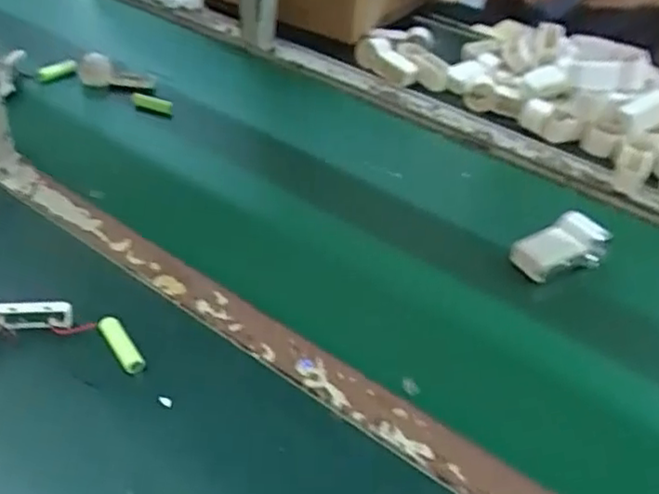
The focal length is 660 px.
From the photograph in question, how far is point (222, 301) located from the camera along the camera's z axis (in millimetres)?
577

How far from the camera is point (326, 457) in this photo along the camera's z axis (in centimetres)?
47.2

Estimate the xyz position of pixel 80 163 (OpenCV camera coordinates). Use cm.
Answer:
(-32.9, -11.0, 85.1)

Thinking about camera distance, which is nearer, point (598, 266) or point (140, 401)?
point (140, 401)

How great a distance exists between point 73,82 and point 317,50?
378 mm

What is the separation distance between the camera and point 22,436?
486 mm

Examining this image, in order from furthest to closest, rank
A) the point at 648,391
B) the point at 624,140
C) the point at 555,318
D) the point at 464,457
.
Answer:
the point at 624,140
the point at 555,318
the point at 648,391
the point at 464,457

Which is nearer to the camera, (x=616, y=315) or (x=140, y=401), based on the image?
(x=140, y=401)

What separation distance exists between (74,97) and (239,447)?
0.586 metres

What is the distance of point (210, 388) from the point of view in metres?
0.498

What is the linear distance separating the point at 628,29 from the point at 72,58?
2.738 feet

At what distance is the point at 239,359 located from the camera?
0.530m

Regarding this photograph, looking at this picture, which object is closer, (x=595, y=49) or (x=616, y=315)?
(x=616, y=315)

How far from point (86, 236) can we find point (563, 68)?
1.998 ft

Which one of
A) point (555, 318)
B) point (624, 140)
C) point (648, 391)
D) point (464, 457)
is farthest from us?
point (624, 140)

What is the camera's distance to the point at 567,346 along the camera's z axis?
60.4 cm

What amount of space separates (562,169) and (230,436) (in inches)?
21.58

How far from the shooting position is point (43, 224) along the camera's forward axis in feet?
2.133

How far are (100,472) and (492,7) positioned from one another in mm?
938

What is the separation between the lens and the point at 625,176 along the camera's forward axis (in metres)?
0.751

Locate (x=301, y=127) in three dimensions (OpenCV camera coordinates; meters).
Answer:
(-0.048, -0.202, 1.113)

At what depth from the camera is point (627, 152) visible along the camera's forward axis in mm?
754

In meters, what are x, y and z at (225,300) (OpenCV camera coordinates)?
(-0.092, 0.047, 0.578)
